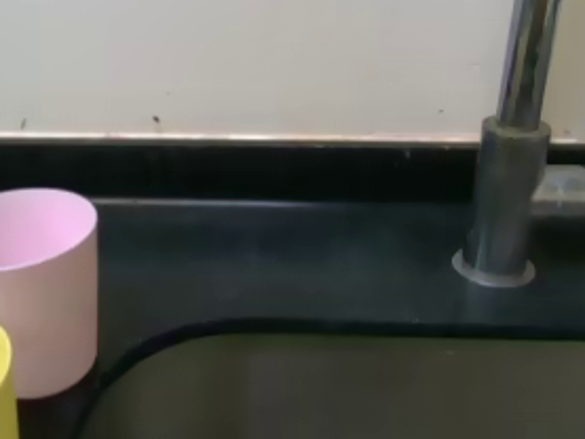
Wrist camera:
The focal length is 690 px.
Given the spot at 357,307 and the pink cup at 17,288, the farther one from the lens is the spot at 357,307.
